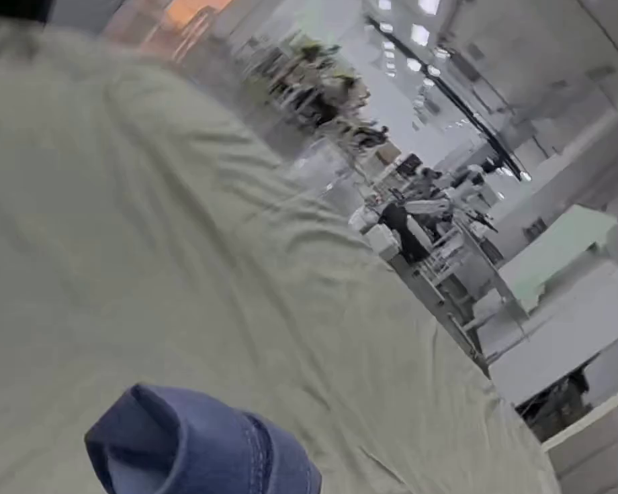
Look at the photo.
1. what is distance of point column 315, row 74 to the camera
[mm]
The depth is 5922 mm.
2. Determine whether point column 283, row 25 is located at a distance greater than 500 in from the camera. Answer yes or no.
no
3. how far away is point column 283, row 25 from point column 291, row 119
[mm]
Estimated: 2280 mm.
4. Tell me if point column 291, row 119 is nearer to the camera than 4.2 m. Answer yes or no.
no
